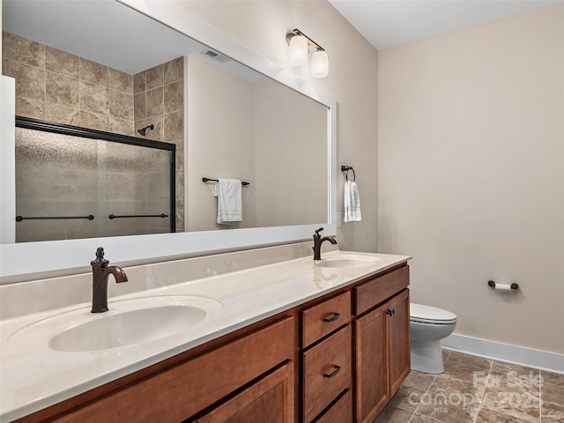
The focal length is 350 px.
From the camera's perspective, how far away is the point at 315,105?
2.28m

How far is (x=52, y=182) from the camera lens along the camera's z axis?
3.39 ft

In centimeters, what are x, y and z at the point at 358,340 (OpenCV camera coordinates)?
(33, 56, 151)

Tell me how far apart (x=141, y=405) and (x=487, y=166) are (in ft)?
9.19

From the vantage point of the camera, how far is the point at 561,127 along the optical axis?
2.41 metres

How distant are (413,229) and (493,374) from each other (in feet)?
3.87

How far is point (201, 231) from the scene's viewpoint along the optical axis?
1.49 meters

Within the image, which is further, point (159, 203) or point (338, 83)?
point (338, 83)

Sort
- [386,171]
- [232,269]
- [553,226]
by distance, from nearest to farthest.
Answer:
[232,269]
[553,226]
[386,171]

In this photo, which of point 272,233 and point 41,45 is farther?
point 272,233

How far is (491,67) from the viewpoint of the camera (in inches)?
105

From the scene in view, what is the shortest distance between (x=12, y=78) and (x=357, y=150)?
89.8 inches

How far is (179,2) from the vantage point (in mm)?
1417

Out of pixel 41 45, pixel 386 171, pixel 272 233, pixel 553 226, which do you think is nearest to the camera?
pixel 41 45

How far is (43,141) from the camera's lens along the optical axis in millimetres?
1020

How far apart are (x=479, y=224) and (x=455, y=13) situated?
1.56m

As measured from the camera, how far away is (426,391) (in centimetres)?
218

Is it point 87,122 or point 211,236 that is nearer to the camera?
point 87,122

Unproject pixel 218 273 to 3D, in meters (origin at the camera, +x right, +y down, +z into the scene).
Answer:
(-0.28, 0.27, 1.53)

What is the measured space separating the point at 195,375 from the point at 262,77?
59.2 inches

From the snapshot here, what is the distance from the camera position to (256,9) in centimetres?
181

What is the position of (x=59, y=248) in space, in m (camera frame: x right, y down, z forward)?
(-0.66, 0.11, 1.04)

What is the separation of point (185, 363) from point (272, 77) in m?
1.56
